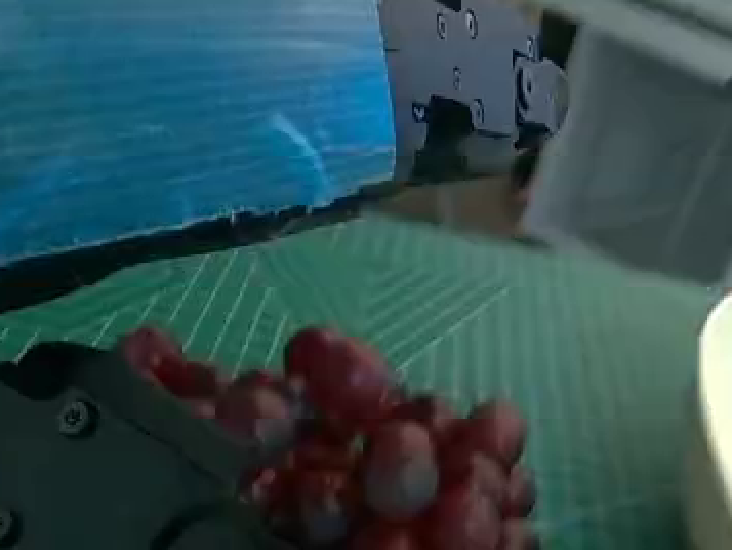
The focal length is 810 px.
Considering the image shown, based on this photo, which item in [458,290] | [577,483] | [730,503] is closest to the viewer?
[730,503]

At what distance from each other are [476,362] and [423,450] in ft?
0.42

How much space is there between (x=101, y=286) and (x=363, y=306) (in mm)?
99

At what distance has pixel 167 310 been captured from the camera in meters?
0.30

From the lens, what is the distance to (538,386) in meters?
0.29

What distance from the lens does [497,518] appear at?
17.7 cm

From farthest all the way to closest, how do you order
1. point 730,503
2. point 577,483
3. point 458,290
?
point 458,290
point 577,483
point 730,503

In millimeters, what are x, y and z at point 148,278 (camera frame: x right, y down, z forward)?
(-83, 2, 316)

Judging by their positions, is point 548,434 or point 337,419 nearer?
point 337,419

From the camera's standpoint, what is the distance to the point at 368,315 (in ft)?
1.04

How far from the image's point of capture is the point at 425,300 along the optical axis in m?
0.34

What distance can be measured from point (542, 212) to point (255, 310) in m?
1.89

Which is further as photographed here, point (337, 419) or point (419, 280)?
point (419, 280)

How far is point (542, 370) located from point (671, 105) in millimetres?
1641

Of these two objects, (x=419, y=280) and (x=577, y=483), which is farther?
(x=419, y=280)

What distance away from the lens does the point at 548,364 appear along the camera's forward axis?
30.9 cm

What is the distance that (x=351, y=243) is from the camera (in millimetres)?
371

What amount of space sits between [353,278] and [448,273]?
0.05m

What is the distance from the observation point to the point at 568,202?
6.735 feet

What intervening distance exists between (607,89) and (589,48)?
0.10 metres

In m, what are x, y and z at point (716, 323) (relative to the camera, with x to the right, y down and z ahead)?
(0.107, 0.015, 0.240)

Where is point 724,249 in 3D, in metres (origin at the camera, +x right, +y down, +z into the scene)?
(0.777, -0.056, 1.711)

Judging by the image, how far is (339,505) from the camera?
17.2cm
